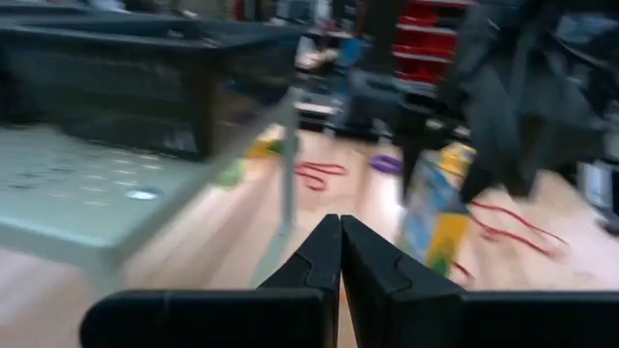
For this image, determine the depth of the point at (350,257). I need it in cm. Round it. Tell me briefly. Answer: 8 centimeters from the camera.
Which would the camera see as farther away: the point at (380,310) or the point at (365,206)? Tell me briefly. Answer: Looks like the point at (365,206).
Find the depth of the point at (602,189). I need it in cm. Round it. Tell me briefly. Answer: Looks like 46 centimeters.
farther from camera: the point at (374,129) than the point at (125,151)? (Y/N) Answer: Y.
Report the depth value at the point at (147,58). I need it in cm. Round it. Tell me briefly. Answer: The camera is 11 centimeters from the point at (147,58).
